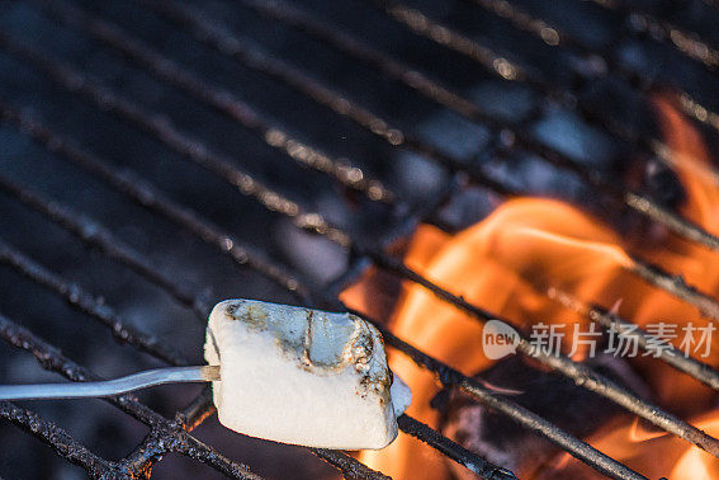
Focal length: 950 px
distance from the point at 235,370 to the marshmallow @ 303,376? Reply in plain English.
Measured point to point, the point at 235,370 and the marshmallow @ 303,376 are 13 millimeters apart.
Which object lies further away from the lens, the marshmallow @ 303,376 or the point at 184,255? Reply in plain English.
Comparing the point at 184,255 and the marshmallow @ 303,376, the more distant object is the point at 184,255.
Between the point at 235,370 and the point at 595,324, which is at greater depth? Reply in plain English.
Of the point at 235,370 and the point at 595,324, the more distant from the viewpoint is the point at 595,324.
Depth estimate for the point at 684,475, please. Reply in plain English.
The camera depth at the point at 684,475 is 213 millimeters.
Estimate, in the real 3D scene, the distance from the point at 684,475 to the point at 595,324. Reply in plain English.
The vector from the point at 684,475 to the point at 595,324 has a length of 39 millimeters.
